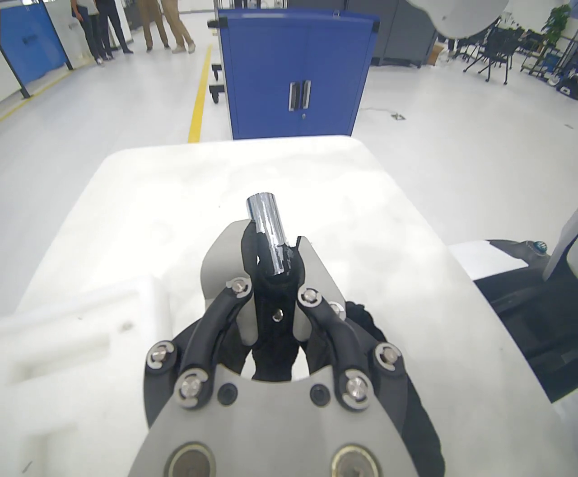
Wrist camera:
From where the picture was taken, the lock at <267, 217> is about 130 mm away.
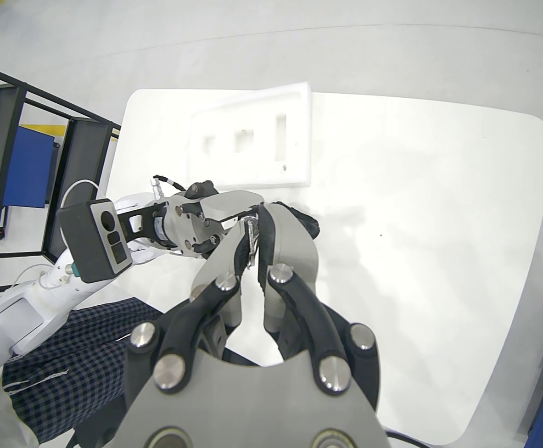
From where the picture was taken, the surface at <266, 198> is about 489 mm away.
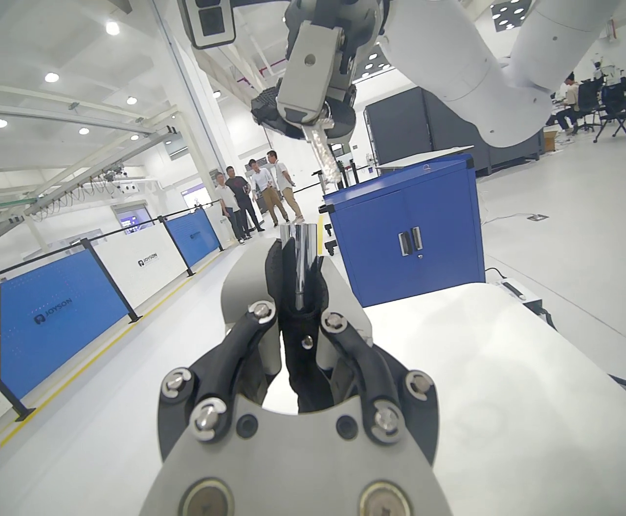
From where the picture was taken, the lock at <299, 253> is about 118 mm away.
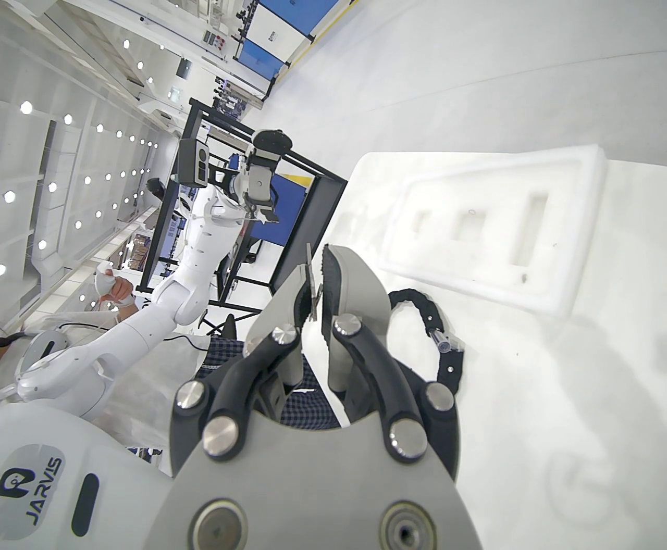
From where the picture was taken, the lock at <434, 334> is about 378 mm away.
